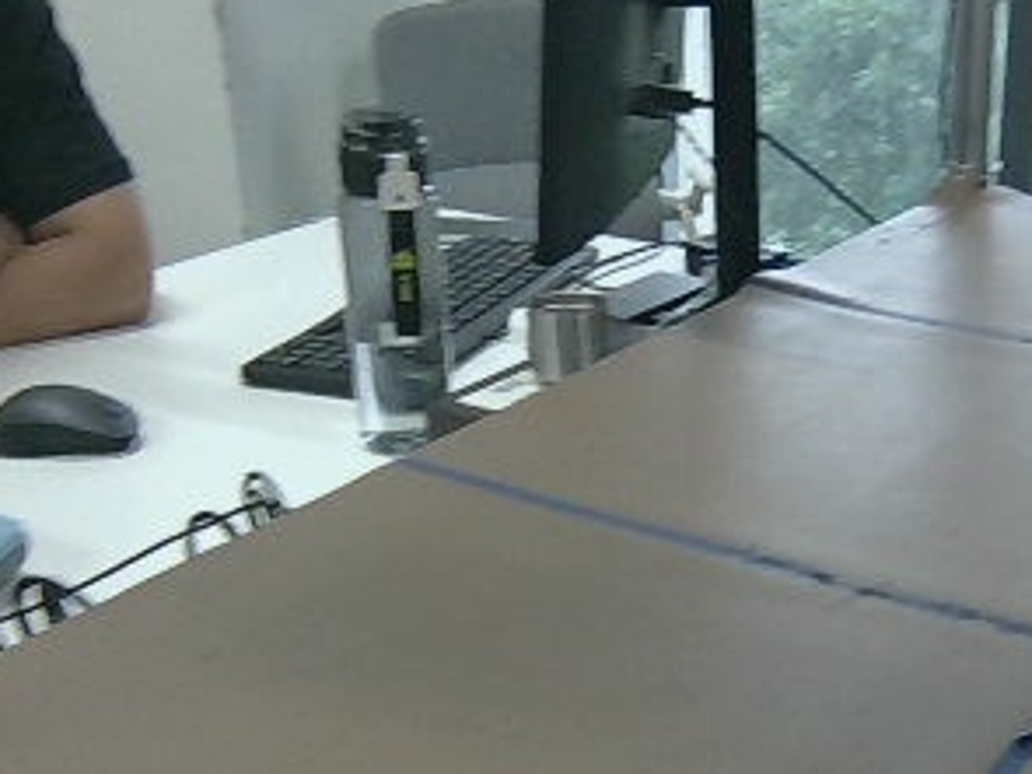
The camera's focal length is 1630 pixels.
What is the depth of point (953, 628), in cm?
73.3
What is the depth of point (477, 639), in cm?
72.1
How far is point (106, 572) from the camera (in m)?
0.92
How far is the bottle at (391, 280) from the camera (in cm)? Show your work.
True size ≈ 6.4 cm
Edge pixels: (348, 284), (442, 277)
Apparent size = √((442 − 348)² + (284 − 277)²) = 94 px
Depth = focal length × true size / apparent size = 1630 × 6.4 / 94 = 111.0 cm
